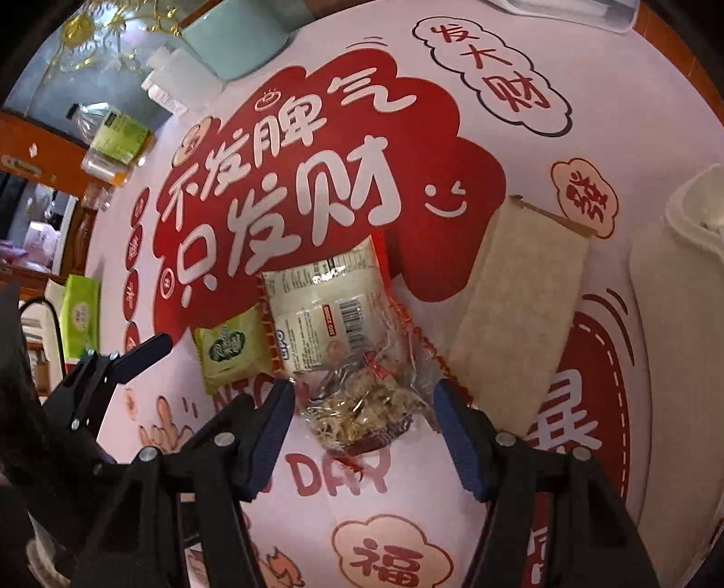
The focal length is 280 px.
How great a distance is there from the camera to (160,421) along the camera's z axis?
20.3cm

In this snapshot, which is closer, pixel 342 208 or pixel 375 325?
pixel 375 325

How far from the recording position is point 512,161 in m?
0.141

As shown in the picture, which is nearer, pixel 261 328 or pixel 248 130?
pixel 261 328

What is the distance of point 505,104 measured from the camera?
0.484 feet

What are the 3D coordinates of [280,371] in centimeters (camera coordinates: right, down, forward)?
(-4.8, 4.5, 15.6)

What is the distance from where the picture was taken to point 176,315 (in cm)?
21.1

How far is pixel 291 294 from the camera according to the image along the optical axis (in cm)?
15.0

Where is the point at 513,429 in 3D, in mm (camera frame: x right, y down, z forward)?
(72, 63, 106)

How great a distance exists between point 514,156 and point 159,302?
0.322 metres

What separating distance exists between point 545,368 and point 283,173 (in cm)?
21.3

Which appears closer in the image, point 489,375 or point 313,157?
point 489,375

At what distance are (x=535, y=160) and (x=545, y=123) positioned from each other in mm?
41

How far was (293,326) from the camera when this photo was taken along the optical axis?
0.489 ft

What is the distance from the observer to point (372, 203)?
0.165m

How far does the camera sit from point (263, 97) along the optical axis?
235mm

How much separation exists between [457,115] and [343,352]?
0.174m
